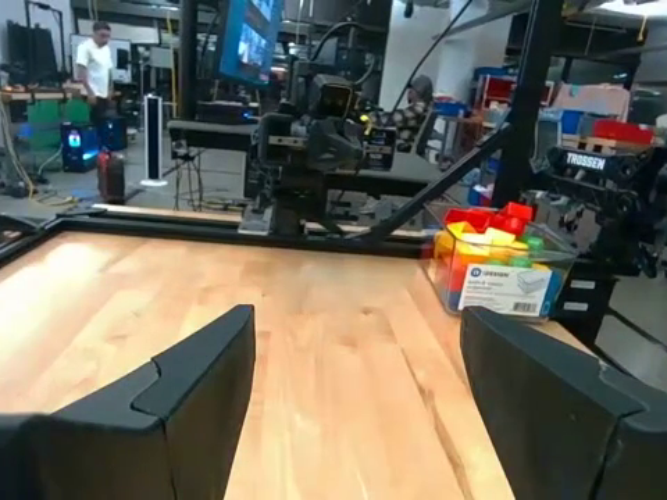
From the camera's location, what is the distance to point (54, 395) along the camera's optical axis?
0.353m

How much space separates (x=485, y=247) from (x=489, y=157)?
295 millimetres

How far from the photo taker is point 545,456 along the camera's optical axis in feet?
0.252

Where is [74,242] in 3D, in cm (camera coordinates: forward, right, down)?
(67.1, -39.5, -1.2)

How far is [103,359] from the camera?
0.405 metres

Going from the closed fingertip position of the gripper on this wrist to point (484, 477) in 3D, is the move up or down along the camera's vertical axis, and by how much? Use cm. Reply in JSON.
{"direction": "down", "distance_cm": 14.5}

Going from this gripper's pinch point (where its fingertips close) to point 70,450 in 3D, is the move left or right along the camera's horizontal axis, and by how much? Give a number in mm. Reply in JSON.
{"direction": "left", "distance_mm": 30}

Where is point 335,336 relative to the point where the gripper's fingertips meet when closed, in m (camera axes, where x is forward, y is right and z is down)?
(0.386, -0.005, 0.076)

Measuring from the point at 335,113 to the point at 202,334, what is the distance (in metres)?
0.558

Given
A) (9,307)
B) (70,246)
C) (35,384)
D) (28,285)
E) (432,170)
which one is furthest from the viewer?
(432,170)

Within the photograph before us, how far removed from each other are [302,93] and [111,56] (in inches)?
170.48

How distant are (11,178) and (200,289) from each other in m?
4.281

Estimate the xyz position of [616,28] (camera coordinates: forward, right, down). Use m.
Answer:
(4.262, 2.640, -2.072)

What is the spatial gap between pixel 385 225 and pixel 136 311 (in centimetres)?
42.5

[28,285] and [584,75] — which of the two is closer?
[28,285]

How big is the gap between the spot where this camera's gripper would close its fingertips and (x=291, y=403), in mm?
294

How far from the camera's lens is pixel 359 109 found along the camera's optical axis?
61.8 cm

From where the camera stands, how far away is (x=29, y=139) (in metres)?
4.007

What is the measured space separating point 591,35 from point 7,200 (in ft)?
17.686

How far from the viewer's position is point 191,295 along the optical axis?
55.0cm

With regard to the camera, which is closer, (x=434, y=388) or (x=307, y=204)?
(x=434, y=388)

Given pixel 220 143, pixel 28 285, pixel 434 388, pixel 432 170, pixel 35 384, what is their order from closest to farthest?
pixel 35 384 → pixel 434 388 → pixel 28 285 → pixel 220 143 → pixel 432 170

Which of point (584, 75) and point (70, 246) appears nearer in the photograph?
point (70, 246)

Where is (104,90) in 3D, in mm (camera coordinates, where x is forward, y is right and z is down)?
(4095, -2120, -1474)

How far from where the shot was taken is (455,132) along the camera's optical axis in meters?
4.247

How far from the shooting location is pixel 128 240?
707mm

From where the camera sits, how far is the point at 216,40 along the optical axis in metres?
1.216
